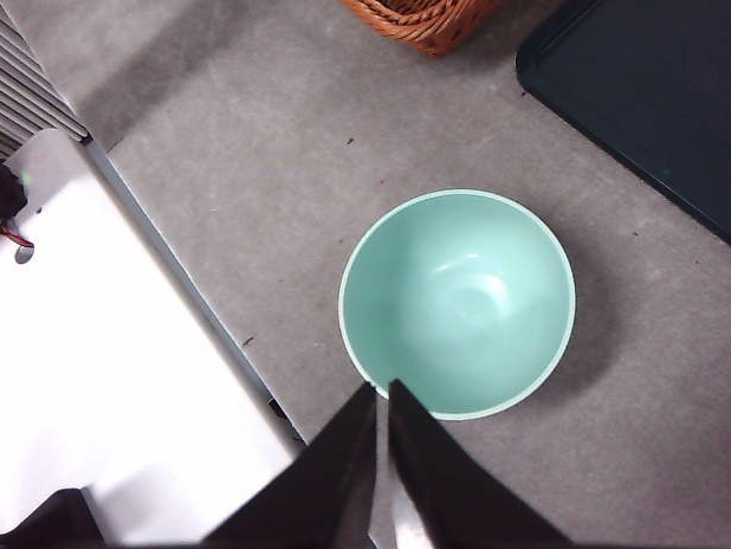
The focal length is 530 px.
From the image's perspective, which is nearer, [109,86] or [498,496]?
[498,496]

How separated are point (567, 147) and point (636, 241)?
2.91 inches

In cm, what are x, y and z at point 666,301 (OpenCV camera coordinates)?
(16.4, 1.4, 28.8)

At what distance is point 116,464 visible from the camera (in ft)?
1.184

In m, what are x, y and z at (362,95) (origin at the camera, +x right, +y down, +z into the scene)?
(-0.002, -0.132, 0.393)

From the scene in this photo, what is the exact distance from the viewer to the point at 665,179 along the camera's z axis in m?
0.300

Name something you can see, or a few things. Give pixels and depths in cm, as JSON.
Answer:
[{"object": "bowl", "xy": [455, 302], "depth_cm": 32.4}]

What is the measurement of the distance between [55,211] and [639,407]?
45.4cm

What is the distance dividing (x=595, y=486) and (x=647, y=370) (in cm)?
6.6

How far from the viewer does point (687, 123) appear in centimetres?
30.9

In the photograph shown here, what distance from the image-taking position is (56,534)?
339mm

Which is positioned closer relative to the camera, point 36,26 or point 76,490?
point 76,490

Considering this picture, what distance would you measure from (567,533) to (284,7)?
42.7 centimetres

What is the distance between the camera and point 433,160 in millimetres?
359

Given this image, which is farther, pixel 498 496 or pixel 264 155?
pixel 264 155

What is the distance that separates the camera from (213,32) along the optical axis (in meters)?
0.460

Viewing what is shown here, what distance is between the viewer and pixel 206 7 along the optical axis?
1.549 ft

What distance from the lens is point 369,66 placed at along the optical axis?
39.8 centimetres
